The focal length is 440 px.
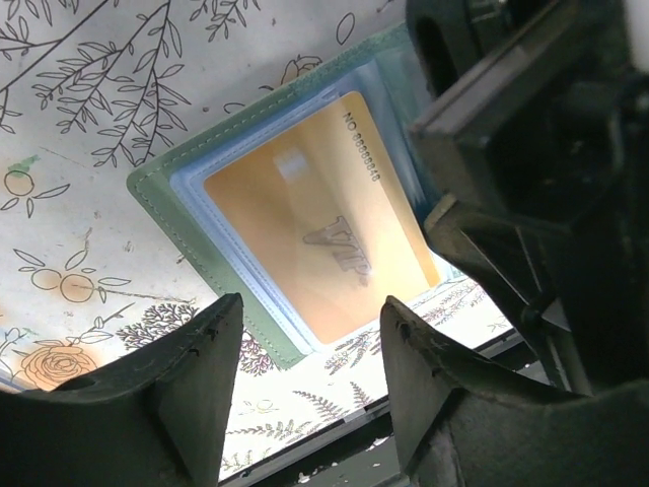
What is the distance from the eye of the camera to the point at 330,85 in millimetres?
127

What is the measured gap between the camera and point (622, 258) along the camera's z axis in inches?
1.67

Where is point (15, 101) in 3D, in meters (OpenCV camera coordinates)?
(-0.085, -0.039, 0.118)

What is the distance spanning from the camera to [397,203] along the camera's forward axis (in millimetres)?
146

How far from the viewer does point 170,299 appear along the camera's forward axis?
6.47 inches

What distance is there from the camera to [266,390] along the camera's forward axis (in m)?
0.204

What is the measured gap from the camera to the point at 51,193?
133 mm

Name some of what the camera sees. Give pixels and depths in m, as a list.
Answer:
- orange-yellow credit card (318, 228): 0.145 m

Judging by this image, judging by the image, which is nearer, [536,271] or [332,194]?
[536,271]

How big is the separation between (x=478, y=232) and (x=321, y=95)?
5.9cm

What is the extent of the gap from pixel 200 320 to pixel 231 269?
0.041 meters

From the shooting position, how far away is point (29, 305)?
0.153m

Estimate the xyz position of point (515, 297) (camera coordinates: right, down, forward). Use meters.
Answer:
(0.057, 0.016, 0.131)

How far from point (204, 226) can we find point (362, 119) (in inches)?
2.37

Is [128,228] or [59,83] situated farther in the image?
[128,228]

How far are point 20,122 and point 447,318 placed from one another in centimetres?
17.7

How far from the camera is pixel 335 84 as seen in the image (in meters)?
0.126

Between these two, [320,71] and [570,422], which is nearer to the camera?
[570,422]
